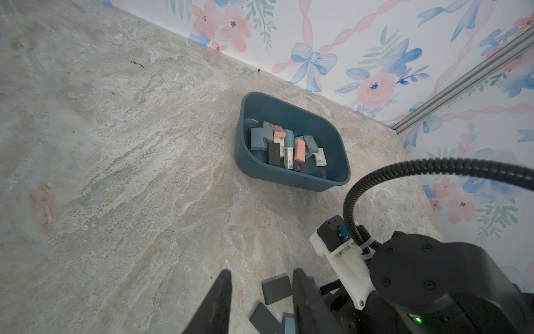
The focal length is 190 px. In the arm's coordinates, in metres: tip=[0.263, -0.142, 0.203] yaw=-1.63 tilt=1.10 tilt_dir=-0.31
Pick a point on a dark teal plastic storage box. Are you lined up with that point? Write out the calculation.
Dark teal plastic storage box: pixel (262, 108)
Going straight down, the gripper lands at: (198, 289)
Offset right in the image ≈ 0.068 m
Offset up in the image ≈ 0.309 m
Image right, in the arm's axes = (cos(yaw), sin(yaw)) = (cos(-1.63), sin(-1.63)) = (-0.059, -0.998)
Image up, in the arm's axes = (-sin(yaw), cos(yaw)) = (0.998, -0.059)
Move = offset right · image right + offset up · image up = 0.068 · (-0.059, -0.998) + 0.309 · (0.998, -0.059) = (0.304, -0.086) m
New position = tip + move = (0.263, -0.142) + (0.304, -0.086) = (0.567, -0.228) m
Distance to move = √(0.304² + (-0.086)²) = 0.316 m
Lined up (within 0.02 m)? 0.316 ≥ 0.02, so no
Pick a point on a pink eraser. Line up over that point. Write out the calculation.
Pink eraser: pixel (299, 143)
Going straight down, the gripper lands at: (198, 289)
Offset right in the image ≈ 0.157 m
Offset up in the image ≈ 0.253 m
Image right, in the arm's axes = (cos(yaw), sin(yaw)) = (cos(-1.63), sin(-1.63)) = (-0.059, -0.998)
Image up, in the arm's axes = (-sin(yaw), cos(yaw)) = (0.998, -0.059)
Move = offset right · image right + offset up · image up = 0.157 · (-0.059, -0.998) + 0.253 · (0.998, -0.059) = (0.243, -0.172) m
New position = tip + move = (0.263, -0.142) + (0.243, -0.172) = (0.506, -0.314) m
Distance to move = √(0.243² + (-0.172)²) = 0.298 m
Already lined up (within 0.02 m)? 0.298 ≥ 0.02, so no
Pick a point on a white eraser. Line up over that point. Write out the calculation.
White eraser: pixel (319, 156)
Going straight down, the gripper lands at: (198, 289)
Offset right in the image ≈ 0.233 m
Offset up in the image ≈ 0.259 m
Image right, in the arm's axes = (cos(yaw), sin(yaw)) = (cos(-1.63), sin(-1.63)) = (-0.059, -0.998)
Image up, in the arm's axes = (-sin(yaw), cos(yaw)) = (0.998, -0.059)
Move = offset right · image right + offset up · image up = 0.233 · (-0.059, -0.998) + 0.259 · (0.998, -0.059) = (0.245, -0.248) m
New position = tip + move = (0.263, -0.142) + (0.245, -0.248) = (0.508, -0.390) m
Distance to move = √(0.245² + (-0.248)²) = 0.349 m
Already lined up (within 0.02 m)? 0.349 ≥ 0.02, so no
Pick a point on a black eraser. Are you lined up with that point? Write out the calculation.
Black eraser: pixel (277, 289)
Going straight down, the gripper lands at: (198, 289)
Offset right in the image ≈ 0.110 m
Offset up in the image ≈ 0.002 m
Image right, in the arm's axes = (cos(yaw), sin(yaw)) = (cos(-1.63), sin(-1.63)) = (-0.059, -0.998)
Image up, in the arm's axes = (-sin(yaw), cos(yaw)) = (0.998, -0.059)
Move = offset right · image right + offset up · image up = 0.110 · (-0.059, -0.998) + 0.002 · (0.998, -0.059) = (-0.004, -0.110) m
New position = tip + move = (0.263, -0.142) + (-0.004, -0.110) = (0.259, -0.252) m
Distance to move = √((-0.004)² + (-0.110)²) = 0.110 m
Lined up (within 0.02 m)? 0.110 ≥ 0.02, so no
